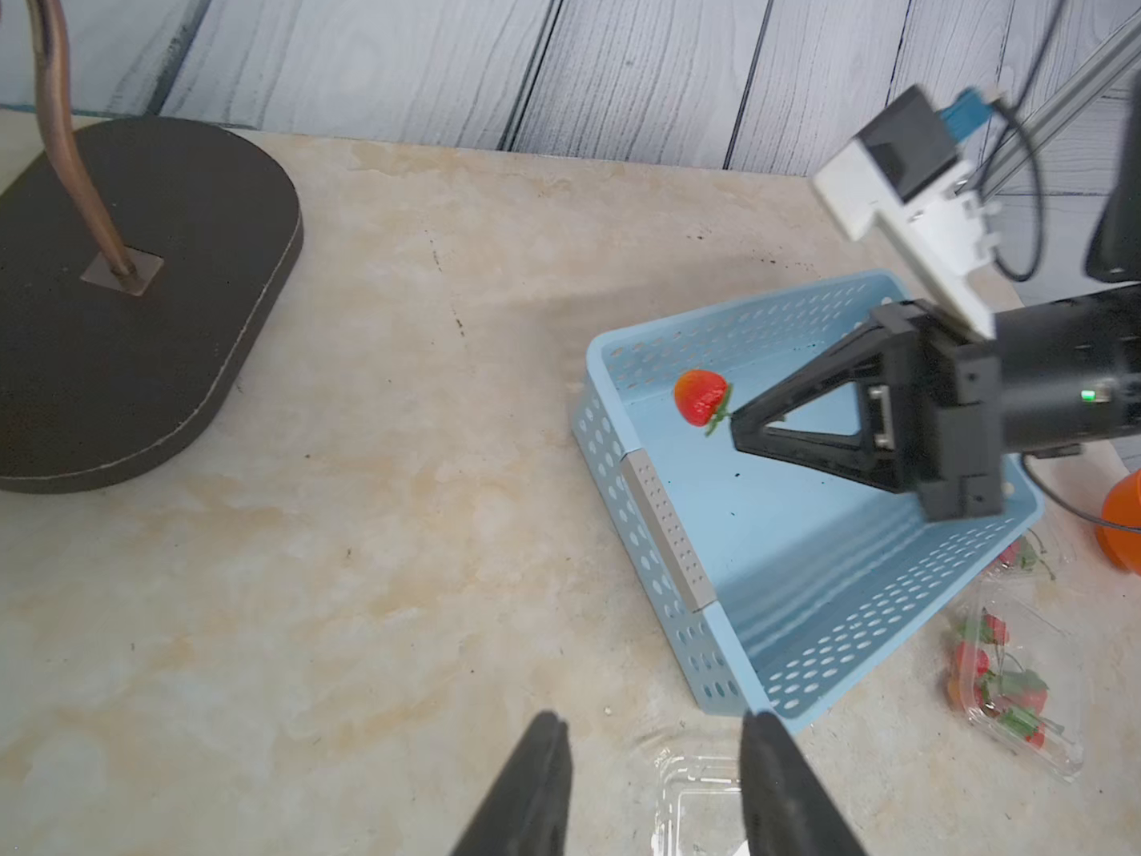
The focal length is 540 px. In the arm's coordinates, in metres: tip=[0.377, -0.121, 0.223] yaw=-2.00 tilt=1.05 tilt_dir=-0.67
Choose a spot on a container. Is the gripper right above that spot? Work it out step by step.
Container: at (1019, 678)
Spot straight below the gripper: (469, 739)
Offset right in the image ≈ 0.383 m
Offset up in the image ≈ 0.038 m
Image right, in the arm's axes = (cos(yaw), sin(yaw)) = (cos(-2.00), sin(-2.00)) = (-0.416, -0.909)
Image up, in the arm's axes = (-sin(yaw), cos(yaw)) = (0.909, -0.416)
Move = offset right × image right + offset up × image up = 0.383 × (-0.416, -0.909) + 0.038 × (0.909, -0.416) = (-0.125, -0.364) m
Goal = tip + move = (0.377, -0.121) + (-0.125, -0.364) = (0.252, -0.485) m
Length of the move = √((-0.125)² + (-0.364)²) = 0.385 m
Lined up (within 0.02 m)? 0.385 ≥ 0.02, so no
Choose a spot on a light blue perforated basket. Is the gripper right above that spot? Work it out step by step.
Light blue perforated basket: at (795, 568)
Spot straight below the gripper: (469, 739)
Offset right in the image ≈ 0.205 m
Offset up in the image ≈ 0.098 m
Image right, in the arm's axes = (cos(yaw), sin(yaw)) = (cos(-2.00), sin(-2.00)) = (-0.416, -0.909)
Image up, in the arm's axes = (-sin(yaw), cos(yaw)) = (0.909, -0.416)
Move = offset right × image right + offset up × image up = 0.205 × (-0.416, -0.909) + 0.098 × (0.909, -0.416) = (0.004, -0.227) m
Goal = tip + move = (0.377, -0.121) + (0.004, -0.227) = (0.381, -0.348) m
Length of the move = √(0.004² + (-0.227)²) = 0.227 m
Lined up (within 0.02 m)? 0.227 ≥ 0.02, so no
